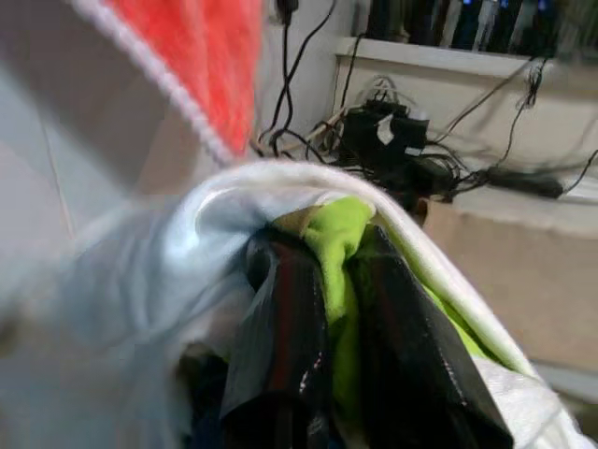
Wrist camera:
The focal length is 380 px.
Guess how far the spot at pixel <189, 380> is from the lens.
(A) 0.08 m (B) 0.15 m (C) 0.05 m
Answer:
(A) 0.08 m
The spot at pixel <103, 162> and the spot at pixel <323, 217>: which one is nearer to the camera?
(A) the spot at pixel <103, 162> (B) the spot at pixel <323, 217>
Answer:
(B) the spot at pixel <323, 217>
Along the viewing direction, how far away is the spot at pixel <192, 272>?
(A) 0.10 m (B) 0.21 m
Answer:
(A) 0.10 m
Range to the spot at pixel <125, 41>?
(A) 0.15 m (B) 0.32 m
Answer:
(A) 0.15 m
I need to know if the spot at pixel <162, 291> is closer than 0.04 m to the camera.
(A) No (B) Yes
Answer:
(A) No
